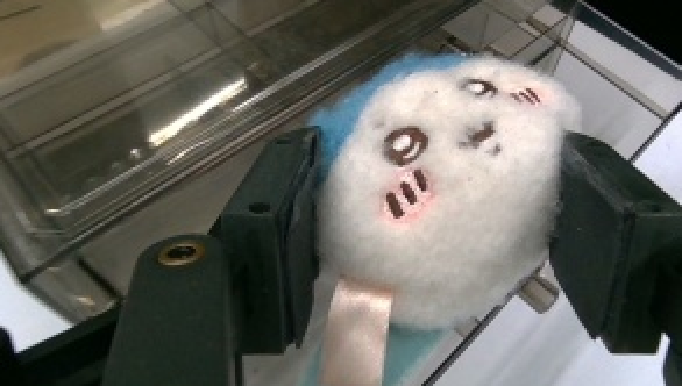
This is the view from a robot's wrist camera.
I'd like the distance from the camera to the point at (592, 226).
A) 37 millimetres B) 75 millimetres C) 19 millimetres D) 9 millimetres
B
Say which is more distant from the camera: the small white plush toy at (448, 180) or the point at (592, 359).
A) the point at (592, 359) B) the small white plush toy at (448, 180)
A
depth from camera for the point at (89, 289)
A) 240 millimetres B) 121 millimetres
B
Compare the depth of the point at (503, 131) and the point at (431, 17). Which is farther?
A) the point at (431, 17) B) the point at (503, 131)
A
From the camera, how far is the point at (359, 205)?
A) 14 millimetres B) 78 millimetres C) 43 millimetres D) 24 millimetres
B
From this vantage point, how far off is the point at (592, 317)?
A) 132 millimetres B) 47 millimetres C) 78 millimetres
C
